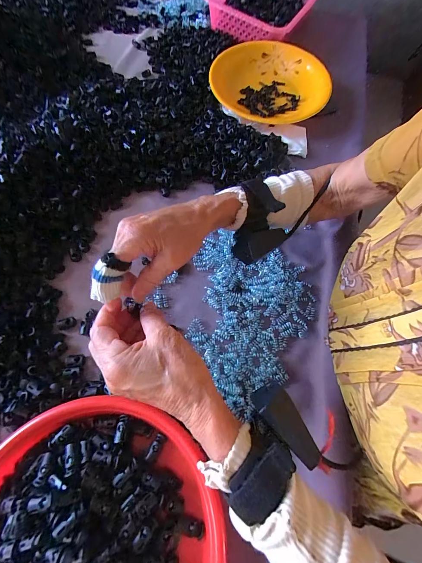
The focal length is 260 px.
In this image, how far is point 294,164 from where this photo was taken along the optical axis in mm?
461

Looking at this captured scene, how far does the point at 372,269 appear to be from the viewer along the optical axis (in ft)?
0.84

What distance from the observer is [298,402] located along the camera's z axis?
1.075 feet

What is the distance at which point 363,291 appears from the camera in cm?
26.8

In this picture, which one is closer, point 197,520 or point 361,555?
point 361,555

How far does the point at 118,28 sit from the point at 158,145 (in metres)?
0.48

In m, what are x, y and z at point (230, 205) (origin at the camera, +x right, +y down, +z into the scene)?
(0.021, -0.081, 0.269)

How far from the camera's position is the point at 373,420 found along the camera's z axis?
0.23 m

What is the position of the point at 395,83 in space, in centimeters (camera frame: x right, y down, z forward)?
(92.6, -99.9, 119.9)

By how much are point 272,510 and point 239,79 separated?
2.264 feet

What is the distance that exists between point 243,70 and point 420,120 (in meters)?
0.47

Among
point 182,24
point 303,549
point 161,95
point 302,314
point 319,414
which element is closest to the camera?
point 303,549

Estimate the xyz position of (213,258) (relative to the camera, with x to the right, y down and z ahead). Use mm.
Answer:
(4, -37, 394)

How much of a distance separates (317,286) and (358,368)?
0.15 metres

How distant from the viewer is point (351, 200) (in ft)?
1.05

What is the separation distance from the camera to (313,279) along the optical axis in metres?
0.39

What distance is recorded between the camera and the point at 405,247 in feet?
0.72

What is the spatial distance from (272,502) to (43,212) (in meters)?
0.42

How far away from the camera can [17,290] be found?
0.35 metres

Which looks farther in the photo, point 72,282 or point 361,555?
point 72,282

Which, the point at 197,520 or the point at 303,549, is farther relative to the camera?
the point at 197,520

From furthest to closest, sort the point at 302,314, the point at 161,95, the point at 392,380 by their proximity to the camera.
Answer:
the point at 161,95 > the point at 302,314 > the point at 392,380
